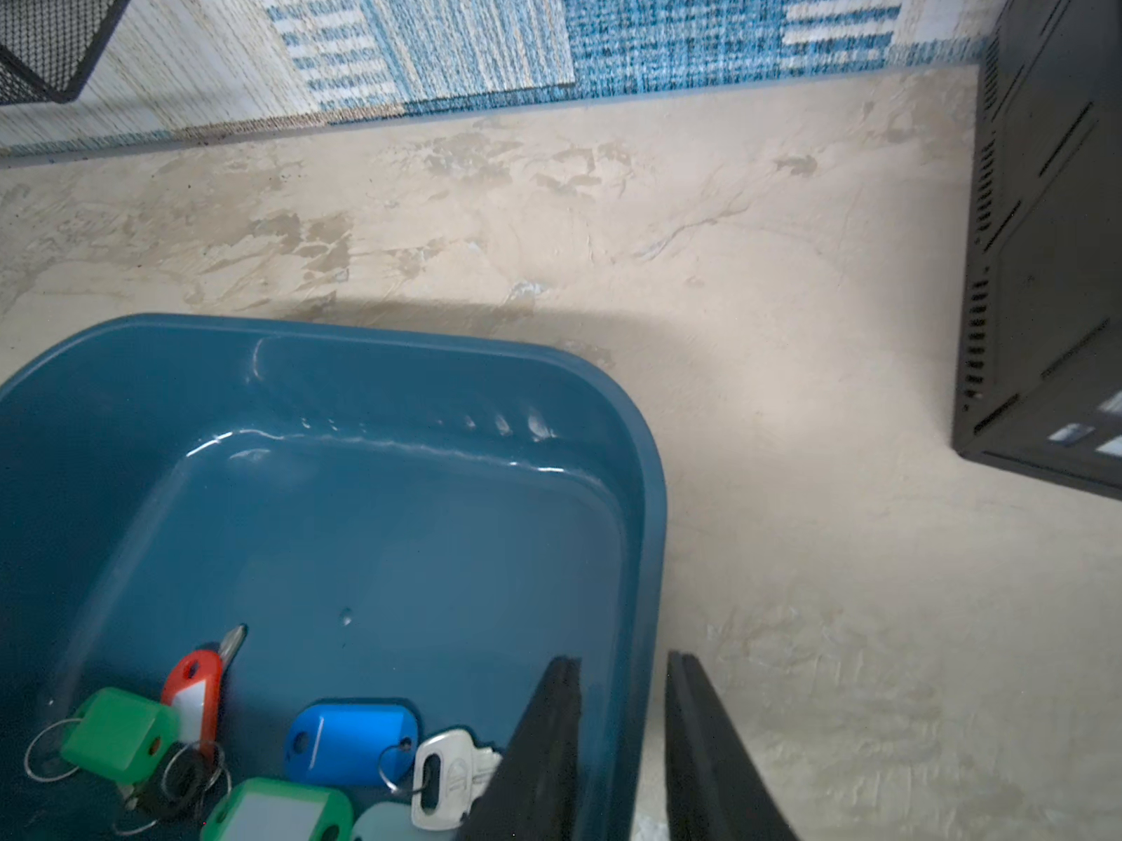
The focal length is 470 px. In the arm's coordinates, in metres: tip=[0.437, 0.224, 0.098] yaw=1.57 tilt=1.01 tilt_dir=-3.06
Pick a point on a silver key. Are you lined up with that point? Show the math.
Silver key: at (467, 766)
Spot straight below the gripper: (628, 689)
Error right in the image ≈ -0.060 m
Error up in the image ≈ -0.019 m
Image right, in the arm's axes = (cos(yaw), sin(yaw)) = (cos(1.57), sin(1.57)) = (0.001, 1.000)
Image up, in the arm's axes = (-sin(yaw), cos(yaw)) = (-1.000, 0.001)
Move = error right × image right + error up × image up = -0.060 × (0.001, 1.000) + (-0.019) × (-1.000, 0.001) = (0.019, -0.060) m
New position = tip + move = (0.437, 0.224) + (0.019, -0.060) = (0.456, 0.164) m
Length of the move = √(0.019² + (-0.060)²) = 0.063 m
Lined up (within 0.02 m)? 0.063 ≥ 0.02, so no
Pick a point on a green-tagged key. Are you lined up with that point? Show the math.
Green-tagged key: at (125, 734)
Spot straight below the gripper: (628, 689)
Error right in the image ≈ -0.178 m
Error up in the image ≈ -0.012 m
Image right, in the arm's axes = (cos(yaw), sin(yaw)) = (cos(1.57), sin(1.57)) = (0.001, 1.000)
Image up, in the arm's axes = (-sin(yaw), cos(yaw)) = (-1.000, 0.001)
Move = error right × image right + error up × image up = -0.178 × (0.001, 1.000) + (-0.012) × (-1.000, 0.001) = (0.012, -0.178) m
New position = tip + move = (0.437, 0.224) + (0.012, -0.178) = (0.449, 0.046) m
Length of the move = √(0.012² + (-0.178)²) = 0.178 m
Lined up (within 0.02 m)? 0.178 ≥ 0.02, so no
